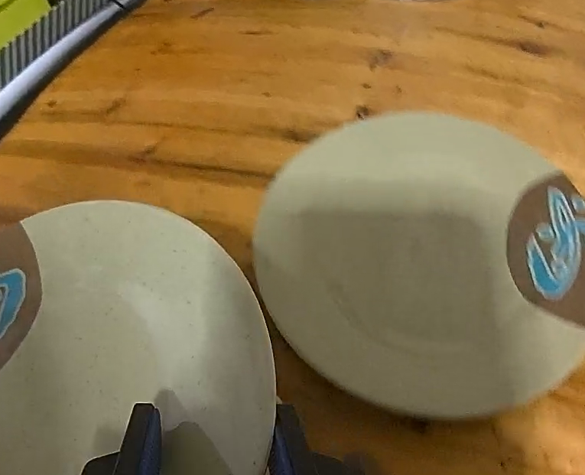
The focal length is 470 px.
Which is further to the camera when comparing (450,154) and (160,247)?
(450,154)

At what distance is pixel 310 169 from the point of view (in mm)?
215

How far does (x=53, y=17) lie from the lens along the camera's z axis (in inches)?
16.49

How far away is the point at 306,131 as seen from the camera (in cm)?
26.0

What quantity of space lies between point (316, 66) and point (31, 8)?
0.355 m

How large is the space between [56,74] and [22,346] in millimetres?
406

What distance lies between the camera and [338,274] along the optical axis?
0.617 ft

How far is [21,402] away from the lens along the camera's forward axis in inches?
5.16

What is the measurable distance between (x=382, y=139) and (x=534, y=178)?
75 mm

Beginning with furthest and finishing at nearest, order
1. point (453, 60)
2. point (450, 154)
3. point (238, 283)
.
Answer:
1. point (453, 60)
2. point (450, 154)
3. point (238, 283)

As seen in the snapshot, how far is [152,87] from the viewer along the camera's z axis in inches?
12.51

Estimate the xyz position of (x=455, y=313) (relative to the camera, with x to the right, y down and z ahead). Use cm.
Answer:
(6.4, 2.8, 17.3)

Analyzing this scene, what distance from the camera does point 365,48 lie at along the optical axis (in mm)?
309

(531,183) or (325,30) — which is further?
(325,30)

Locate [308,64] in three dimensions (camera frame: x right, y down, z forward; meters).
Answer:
(0.014, -0.117, 0.304)

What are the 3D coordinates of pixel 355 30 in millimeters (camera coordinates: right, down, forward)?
(52, -155, 329)

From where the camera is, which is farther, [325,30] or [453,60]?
[325,30]

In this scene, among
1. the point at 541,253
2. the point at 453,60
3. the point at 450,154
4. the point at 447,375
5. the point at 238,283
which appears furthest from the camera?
the point at 453,60

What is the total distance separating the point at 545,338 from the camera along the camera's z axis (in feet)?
0.500

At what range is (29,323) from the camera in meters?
0.145

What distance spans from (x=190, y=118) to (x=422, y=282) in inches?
7.05

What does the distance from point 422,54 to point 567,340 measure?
0.715ft

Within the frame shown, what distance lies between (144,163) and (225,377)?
18.1cm
